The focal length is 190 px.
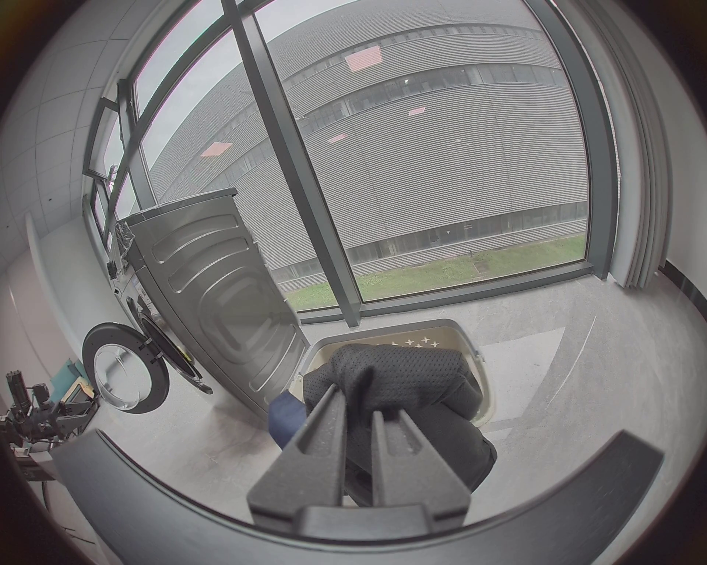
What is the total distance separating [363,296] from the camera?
1.143m

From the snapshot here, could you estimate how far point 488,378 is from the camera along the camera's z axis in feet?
0.815

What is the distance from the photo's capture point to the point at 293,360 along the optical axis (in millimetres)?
700

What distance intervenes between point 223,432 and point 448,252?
1402 millimetres

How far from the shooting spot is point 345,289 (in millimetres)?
969

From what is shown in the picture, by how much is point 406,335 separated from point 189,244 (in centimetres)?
60.8

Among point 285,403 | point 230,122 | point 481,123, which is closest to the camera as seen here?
point 285,403

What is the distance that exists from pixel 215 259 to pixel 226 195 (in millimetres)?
224

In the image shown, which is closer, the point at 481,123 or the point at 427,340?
the point at 427,340

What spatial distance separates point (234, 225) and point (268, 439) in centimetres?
80.6

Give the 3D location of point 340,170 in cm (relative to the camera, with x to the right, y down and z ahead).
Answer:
(-6.2, -52.1, 81.4)

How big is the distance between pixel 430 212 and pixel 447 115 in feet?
1.456

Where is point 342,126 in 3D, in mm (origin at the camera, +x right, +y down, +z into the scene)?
(-49, -693, 706)

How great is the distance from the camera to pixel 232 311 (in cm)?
50.1

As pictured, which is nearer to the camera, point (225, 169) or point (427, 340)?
point (427, 340)

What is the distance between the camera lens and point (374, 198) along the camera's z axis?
2.795ft

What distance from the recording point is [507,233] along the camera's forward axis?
2.561 ft

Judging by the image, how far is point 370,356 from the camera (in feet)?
0.262

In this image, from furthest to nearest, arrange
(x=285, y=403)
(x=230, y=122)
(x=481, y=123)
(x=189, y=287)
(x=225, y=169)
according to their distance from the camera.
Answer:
(x=225, y=169) > (x=230, y=122) > (x=481, y=123) > (x=189, y=287) > (x=285, y=403)

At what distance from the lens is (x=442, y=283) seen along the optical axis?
0.997m

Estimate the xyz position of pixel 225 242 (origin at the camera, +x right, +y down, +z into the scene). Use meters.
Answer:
(-0.394, -0.122, 0.514)

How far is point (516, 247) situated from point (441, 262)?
422 millimetres

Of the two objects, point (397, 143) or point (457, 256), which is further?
point (457, 256)
